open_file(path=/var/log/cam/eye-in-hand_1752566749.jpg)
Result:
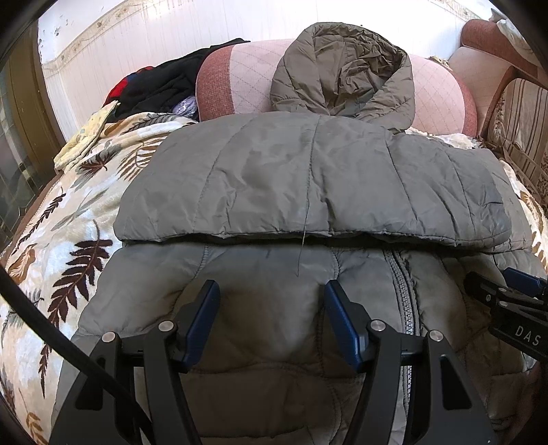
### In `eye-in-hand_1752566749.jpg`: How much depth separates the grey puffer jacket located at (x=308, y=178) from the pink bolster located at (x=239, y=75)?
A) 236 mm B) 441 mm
A

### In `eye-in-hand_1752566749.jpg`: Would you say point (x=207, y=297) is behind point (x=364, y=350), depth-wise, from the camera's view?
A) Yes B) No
A

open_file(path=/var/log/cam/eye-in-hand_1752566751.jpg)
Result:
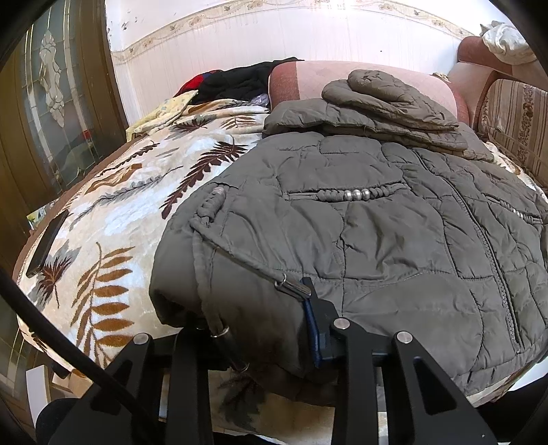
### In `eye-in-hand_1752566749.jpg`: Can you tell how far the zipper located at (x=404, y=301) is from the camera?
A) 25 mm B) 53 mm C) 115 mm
C

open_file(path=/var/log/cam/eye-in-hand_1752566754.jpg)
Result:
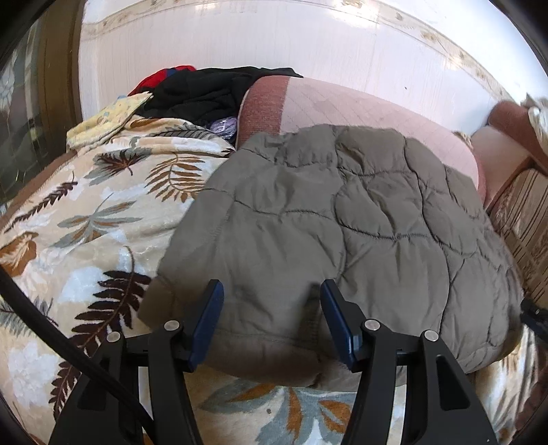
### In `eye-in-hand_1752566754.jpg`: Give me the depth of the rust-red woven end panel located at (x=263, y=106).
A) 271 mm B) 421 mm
B

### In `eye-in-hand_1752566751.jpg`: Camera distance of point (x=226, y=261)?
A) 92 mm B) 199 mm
A

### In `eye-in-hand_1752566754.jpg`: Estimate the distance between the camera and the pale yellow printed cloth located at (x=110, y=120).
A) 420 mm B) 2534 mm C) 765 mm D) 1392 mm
A

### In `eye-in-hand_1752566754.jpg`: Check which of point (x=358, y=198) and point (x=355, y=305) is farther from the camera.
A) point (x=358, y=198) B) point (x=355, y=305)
A

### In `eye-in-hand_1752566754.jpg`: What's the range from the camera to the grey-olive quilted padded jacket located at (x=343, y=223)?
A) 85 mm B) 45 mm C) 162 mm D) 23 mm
C

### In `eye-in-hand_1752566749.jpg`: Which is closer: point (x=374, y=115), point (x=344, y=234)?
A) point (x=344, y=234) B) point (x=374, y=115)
A

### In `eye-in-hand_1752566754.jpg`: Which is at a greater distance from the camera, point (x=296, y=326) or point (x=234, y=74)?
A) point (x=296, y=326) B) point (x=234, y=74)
B

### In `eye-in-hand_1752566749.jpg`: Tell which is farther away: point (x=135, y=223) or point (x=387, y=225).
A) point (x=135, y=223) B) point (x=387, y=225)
A

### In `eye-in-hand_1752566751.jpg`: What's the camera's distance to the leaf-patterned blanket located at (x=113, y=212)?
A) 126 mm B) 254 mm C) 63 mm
B

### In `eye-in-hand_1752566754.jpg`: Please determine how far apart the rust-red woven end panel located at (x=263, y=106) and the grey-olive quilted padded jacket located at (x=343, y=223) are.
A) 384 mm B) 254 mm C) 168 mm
A

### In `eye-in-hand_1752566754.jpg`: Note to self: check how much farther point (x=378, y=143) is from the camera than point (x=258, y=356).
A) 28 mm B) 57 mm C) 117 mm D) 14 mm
C

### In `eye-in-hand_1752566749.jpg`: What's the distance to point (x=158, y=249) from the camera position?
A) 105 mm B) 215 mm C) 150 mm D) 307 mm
C

